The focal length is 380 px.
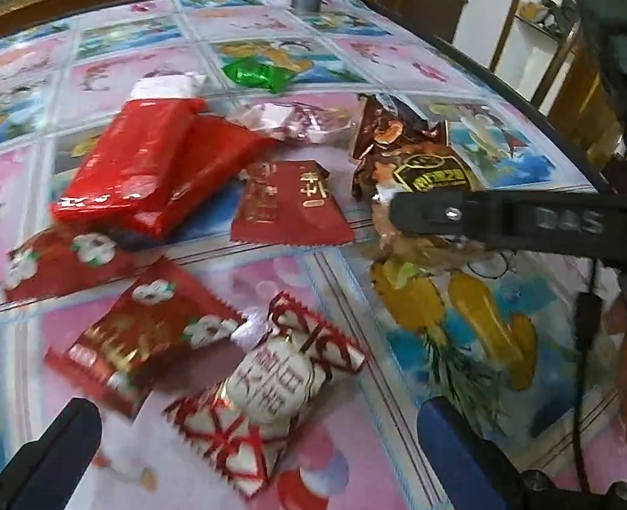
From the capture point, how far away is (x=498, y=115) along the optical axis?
35.3 centimetres

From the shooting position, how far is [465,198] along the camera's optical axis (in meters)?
0.140

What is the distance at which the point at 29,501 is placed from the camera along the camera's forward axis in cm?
4.9

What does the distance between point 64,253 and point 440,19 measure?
5.802 ft

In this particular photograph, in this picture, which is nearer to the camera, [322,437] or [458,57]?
[322,437]

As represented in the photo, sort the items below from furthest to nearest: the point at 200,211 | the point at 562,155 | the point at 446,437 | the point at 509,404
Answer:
the point at 562,155, the point at 200,211, the point at 509,404, the point at 446,437

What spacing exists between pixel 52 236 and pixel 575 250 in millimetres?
187

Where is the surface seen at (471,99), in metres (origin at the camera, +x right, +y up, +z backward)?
(0.176, 0.170, -0.361)

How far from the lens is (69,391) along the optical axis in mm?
118

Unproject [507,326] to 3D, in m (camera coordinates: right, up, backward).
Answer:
(0.103, -0.034, -0.177)

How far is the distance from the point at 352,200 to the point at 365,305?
0.233ft

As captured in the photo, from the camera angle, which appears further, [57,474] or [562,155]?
[562,155]

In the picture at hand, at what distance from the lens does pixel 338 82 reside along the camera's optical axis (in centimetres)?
31.8

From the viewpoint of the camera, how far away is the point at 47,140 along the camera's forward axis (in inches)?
8.46

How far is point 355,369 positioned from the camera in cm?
13.7

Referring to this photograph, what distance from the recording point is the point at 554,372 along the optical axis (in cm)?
16.2

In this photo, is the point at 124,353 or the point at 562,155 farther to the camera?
the point at 562,155

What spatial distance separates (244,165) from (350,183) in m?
0.064

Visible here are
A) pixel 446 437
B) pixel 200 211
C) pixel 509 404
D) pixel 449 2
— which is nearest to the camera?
pixel 446 437

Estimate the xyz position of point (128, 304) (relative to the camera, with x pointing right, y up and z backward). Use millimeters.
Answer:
(-71, -18, -131)

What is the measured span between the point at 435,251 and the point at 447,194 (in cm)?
3.3

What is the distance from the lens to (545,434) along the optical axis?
0.139m

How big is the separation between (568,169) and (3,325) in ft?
1.542
